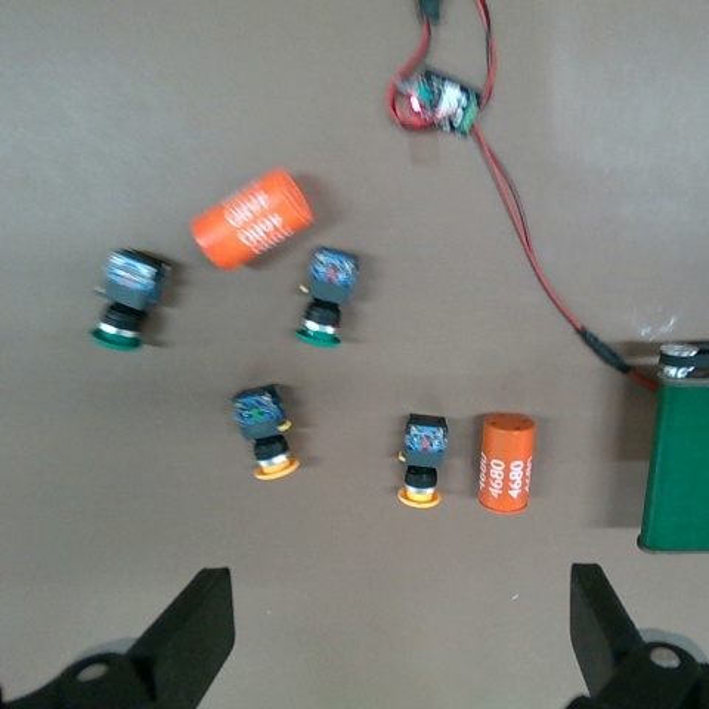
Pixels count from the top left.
- side offset from the jaws to the small circuit board seen at (440, 105): right by 0.4 inches
- Own-frame vertical fingertip shift toward the small circuit board seen at (440, 105): up
